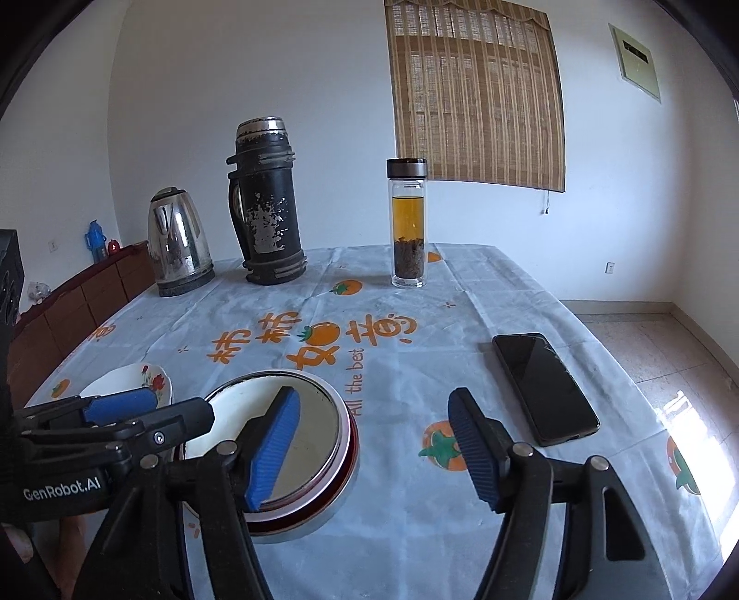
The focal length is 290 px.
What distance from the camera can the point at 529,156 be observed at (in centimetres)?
141.5

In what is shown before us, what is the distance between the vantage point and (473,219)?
167.1cm

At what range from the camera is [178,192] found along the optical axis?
1.595ft

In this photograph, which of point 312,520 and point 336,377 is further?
point 336,377

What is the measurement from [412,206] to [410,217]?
1.9cm

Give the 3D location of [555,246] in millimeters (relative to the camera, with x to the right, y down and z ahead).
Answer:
(1304, -506, 1670)

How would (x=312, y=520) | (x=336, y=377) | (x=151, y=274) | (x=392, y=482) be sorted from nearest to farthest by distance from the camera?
(x=312, y=520) < (x=392, y=482) < (x=336, y=377) < (x=151, y=274)

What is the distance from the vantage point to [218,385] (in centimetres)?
28.1

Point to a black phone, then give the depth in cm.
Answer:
(545, 387), 24.2 cm

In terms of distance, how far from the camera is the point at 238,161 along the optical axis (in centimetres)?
42.1

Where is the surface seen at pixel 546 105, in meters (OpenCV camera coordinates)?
(1.150, -1.399, 1.206)

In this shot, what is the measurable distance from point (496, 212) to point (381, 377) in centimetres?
172.7

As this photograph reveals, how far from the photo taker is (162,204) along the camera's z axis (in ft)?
1.50

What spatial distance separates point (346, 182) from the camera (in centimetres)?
159.6

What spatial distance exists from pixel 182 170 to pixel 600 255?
10.607ft

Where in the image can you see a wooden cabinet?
(82, 304)

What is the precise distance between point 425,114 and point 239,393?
71.48 inches

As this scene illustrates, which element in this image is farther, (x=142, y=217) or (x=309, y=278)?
(x=142, y=217)

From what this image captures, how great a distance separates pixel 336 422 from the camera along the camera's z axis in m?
0.16
